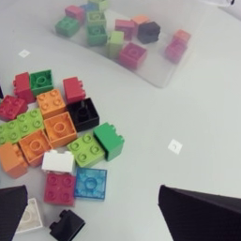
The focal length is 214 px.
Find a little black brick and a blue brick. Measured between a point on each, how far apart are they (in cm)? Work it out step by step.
Little black brick: at (67, 226), depth ≈ 18.8 cm
Blue brick: at (90, 184), depth ≈ 21.8 cm
Difference in the image plane ≈ 4.1 cm
Depth difference = 21.8 − 18.8 = 3.0 cm
Straight-line distance = √(difference in the image plane² + depth difference²) = √(4.1² + 3.0²) = 5.1 cm
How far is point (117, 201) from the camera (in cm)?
22.9
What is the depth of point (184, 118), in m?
0.27
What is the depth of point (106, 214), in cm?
22.3
